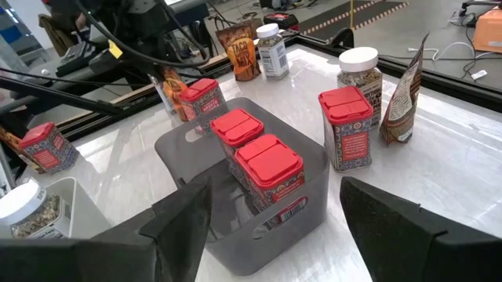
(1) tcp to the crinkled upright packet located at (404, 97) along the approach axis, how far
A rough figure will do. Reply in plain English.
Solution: The approach-axis offset between the TCP and the crinkled upright packet located at (404, 97) is 20 centimeters.
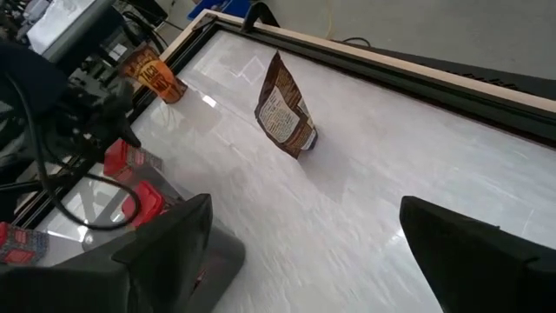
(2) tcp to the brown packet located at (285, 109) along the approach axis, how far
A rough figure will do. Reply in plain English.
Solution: The approach-axis offset between the TCP and the brown packet located at (285, 109) is 23 centimeters.
